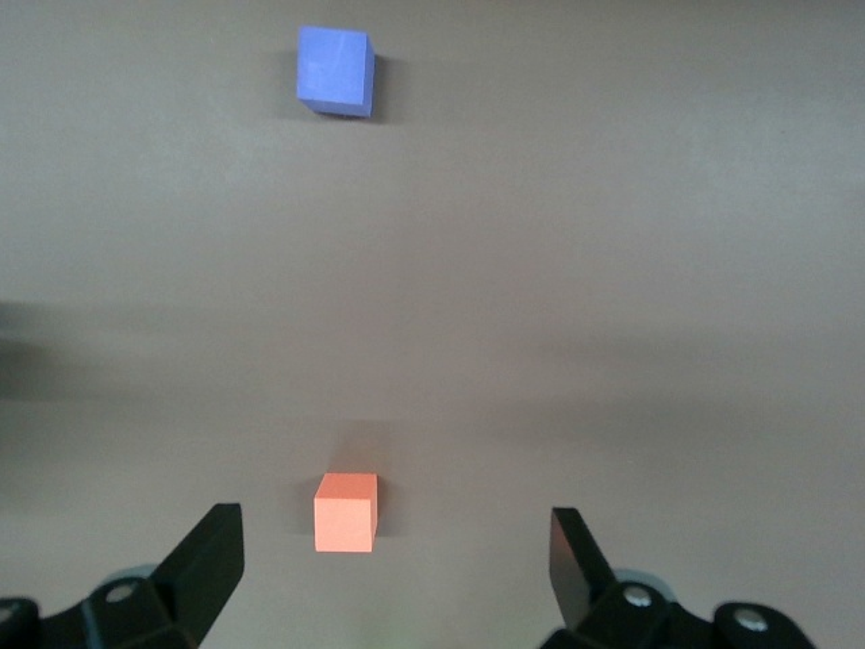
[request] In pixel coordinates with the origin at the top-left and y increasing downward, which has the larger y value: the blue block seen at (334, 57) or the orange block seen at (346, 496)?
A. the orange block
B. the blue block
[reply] A.
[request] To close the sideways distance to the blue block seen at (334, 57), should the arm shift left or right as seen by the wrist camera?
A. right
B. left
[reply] B.
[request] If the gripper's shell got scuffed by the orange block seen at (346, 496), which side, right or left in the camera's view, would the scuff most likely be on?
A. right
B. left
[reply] B.
